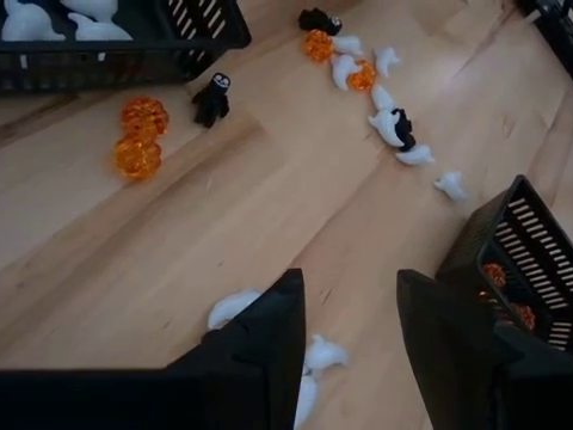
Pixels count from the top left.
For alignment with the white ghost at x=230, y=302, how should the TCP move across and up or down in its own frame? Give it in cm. left by 5.8cm / down by 5.5cm
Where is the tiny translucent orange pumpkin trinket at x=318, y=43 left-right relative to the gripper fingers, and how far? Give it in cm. left by 1.5cm
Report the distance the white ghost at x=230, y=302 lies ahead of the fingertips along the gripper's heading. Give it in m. 0.078m
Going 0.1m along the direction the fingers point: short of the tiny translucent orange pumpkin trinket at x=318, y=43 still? yes
